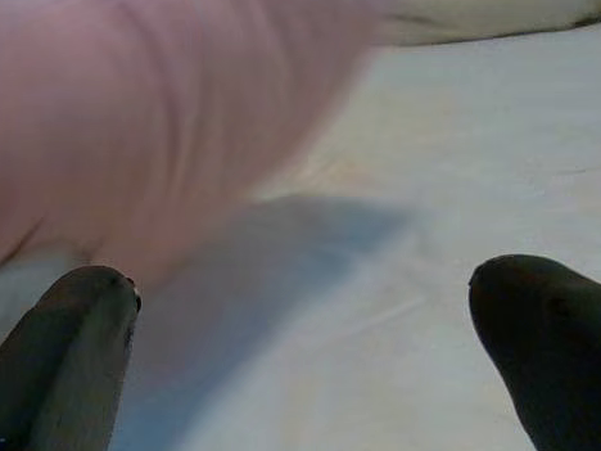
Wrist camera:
Relative to the camera, the surface at (x=510, y=168) sits at a depth of 23 inches.
The image puts the surface at (x=397, y=167) at a depth of 24 inches.
Relative to the camera, the surface at (x=289, y=419) sits at a depth of 11 inches.
The surface at (x=76, y=3) appears at a camera distance of 8 inches.
The estimated depth of the surface at (x=438, y=314) from the camera is 14 inches.
The surface at (x=397, y=167) and the surface at (x=543, y=409) sit about 21 inches from each other.
